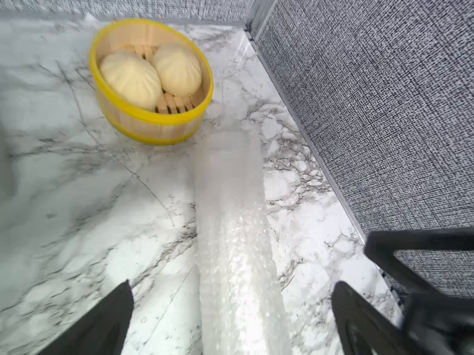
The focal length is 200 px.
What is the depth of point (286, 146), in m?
0.402
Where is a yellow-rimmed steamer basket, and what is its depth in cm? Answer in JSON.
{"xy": [166, 126], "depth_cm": 25.8}
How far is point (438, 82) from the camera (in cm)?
30.7
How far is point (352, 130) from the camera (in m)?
0.426
